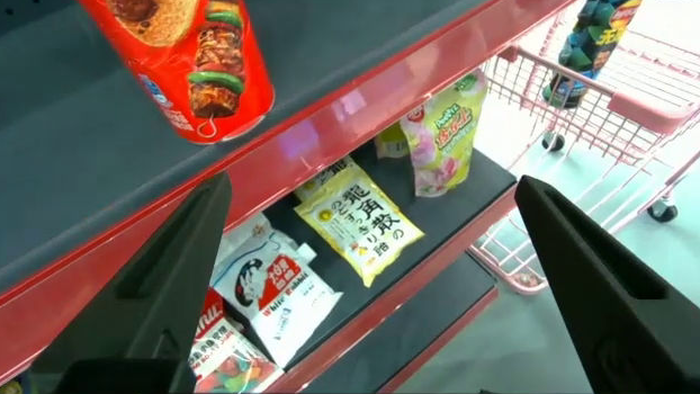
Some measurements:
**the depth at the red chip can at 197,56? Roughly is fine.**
0.18 m.

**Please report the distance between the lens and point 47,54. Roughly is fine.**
0.32 m.

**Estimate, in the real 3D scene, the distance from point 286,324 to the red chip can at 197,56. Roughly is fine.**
0.45 m.

